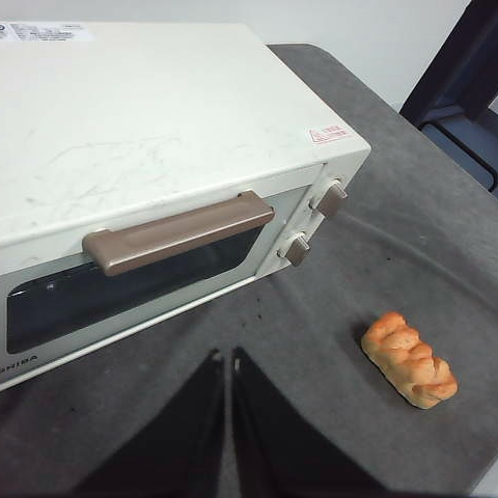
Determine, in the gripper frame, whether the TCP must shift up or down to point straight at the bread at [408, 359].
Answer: down
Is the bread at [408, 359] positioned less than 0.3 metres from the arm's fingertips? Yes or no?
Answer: no
